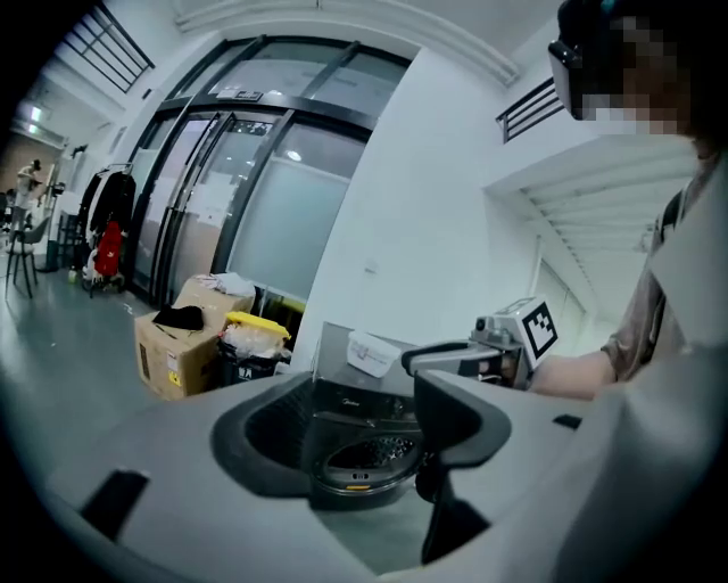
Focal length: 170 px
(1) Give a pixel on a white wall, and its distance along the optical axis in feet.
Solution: [432, 194], 4.1 ft
